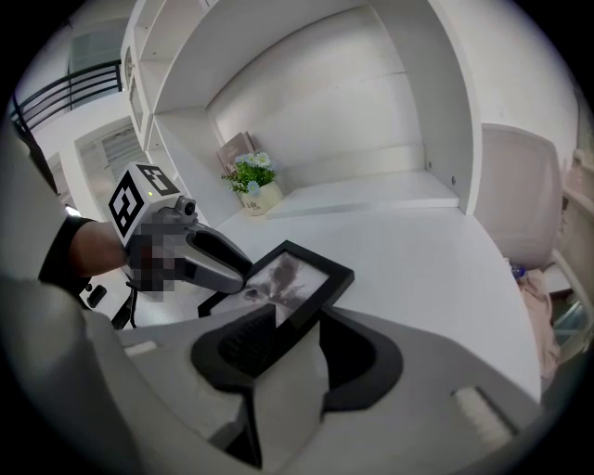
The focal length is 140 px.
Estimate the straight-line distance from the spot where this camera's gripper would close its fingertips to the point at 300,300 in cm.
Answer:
3.1

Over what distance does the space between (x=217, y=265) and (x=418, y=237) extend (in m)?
0.239

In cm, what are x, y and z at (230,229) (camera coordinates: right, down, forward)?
(-21.5, -2.5, 42.7)

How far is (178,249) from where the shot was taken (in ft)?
0.392

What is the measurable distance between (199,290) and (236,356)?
0.712 feet

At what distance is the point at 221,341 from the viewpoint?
4.7 cm

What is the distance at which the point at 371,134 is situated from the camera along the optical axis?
30.5 cm

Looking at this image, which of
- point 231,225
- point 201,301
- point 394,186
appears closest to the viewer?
point 201,301

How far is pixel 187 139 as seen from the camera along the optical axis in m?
0.397

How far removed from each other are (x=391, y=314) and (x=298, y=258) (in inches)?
4.62

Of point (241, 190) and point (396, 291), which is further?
point (241, 190)

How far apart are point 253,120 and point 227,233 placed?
425 millimetres

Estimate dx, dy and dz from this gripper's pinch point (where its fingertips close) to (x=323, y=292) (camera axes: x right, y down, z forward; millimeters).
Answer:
(33, 2, 26)

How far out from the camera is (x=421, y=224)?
15.5 cm

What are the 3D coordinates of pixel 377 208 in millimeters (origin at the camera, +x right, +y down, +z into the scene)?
(139, -50, 220)

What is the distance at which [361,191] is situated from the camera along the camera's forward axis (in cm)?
27.8

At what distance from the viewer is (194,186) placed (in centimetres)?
44.7

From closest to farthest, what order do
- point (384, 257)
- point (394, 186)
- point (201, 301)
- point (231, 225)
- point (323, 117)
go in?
point (384, 257), point (201, 301), point (394, 186), point (323, 117), point (231, 225)

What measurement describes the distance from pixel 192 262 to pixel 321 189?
353 millimetres

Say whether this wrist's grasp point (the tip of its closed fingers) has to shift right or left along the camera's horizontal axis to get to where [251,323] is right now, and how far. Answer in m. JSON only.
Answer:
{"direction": "left", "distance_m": 0.020}

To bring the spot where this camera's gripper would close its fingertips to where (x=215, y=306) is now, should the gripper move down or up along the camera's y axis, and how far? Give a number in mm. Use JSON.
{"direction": "down", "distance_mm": 33}

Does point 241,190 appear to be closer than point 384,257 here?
No

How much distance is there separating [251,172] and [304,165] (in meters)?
0.188

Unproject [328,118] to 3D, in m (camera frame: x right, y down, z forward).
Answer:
(0.089, -0.344, 0.327)

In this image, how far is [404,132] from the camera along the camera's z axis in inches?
10.26

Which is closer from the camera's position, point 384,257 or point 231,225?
point 384,257

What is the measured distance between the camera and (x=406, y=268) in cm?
12.0
